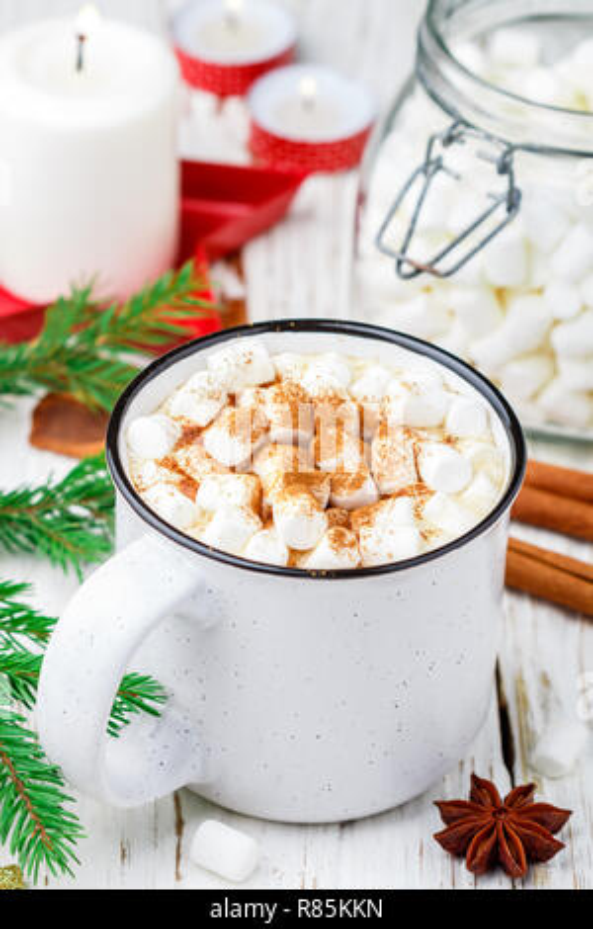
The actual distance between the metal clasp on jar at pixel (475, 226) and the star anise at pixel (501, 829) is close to 15.9 cm.
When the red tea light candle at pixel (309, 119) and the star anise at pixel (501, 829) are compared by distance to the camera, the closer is the star anise.
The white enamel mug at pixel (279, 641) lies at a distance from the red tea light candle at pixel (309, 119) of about 29.4 cm.
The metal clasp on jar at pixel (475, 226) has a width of 2.7 cm.
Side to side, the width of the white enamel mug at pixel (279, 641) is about 10.0 cm.
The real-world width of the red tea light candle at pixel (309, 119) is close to 3.9 cm.
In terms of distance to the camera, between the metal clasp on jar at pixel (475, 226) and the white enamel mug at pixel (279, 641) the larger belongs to the metal clasp on jar.
